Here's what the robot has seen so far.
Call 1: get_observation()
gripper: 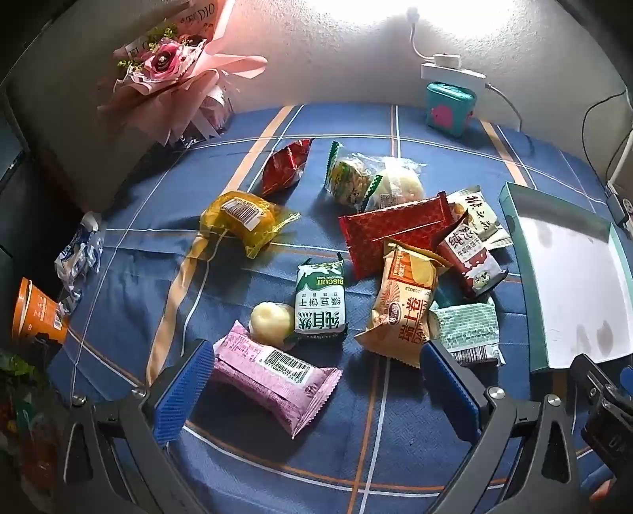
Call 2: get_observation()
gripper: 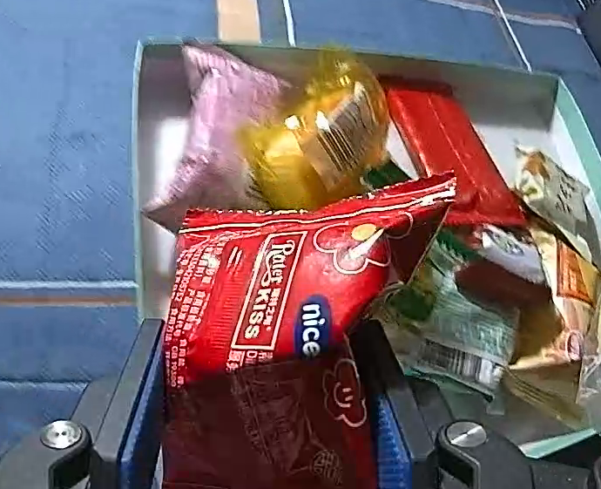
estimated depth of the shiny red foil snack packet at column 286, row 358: 9.3 cm
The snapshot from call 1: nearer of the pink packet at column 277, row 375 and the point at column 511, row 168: the pink packet at column 277, row 375
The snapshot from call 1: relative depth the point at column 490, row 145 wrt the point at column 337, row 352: 11.1 cm
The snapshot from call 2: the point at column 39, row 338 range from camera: 21.2 cm
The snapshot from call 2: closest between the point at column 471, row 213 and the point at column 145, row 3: the point at column 471, row 213
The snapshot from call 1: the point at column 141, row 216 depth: 34.2 cm
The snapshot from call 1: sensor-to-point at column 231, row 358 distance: 16.8 cm
